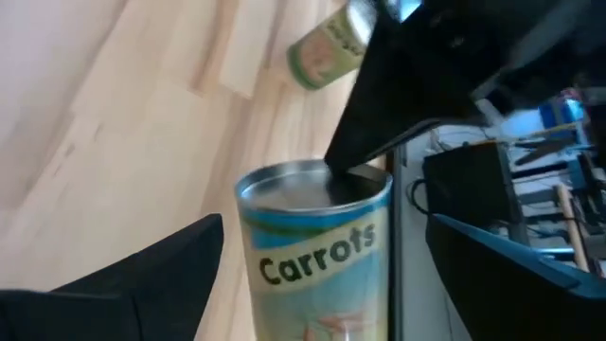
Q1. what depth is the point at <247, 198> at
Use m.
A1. Roughly 0.126 m

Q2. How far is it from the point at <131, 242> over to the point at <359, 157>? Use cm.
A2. Roughly 17.5 cm

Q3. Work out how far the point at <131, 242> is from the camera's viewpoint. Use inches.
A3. Roughly 8.6 in

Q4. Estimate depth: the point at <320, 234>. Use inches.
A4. Roughly 4.4 in

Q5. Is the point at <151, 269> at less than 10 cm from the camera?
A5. Yes

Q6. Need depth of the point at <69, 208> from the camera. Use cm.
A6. Roughly 19.9 cm

